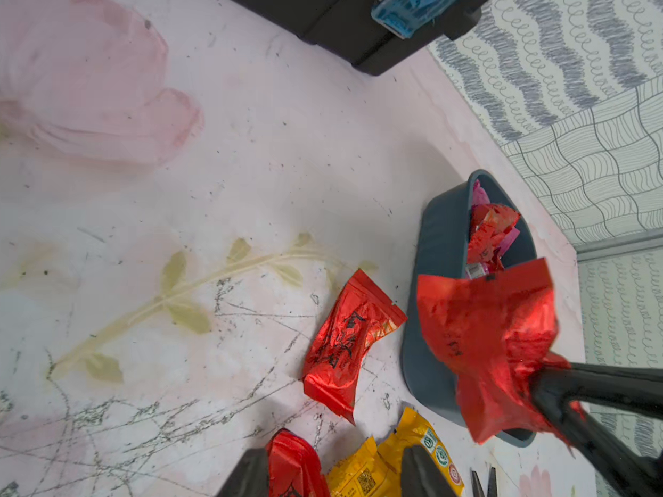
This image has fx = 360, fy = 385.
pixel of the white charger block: No white charger block in view.
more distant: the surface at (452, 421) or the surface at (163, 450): surface at (452, 421)
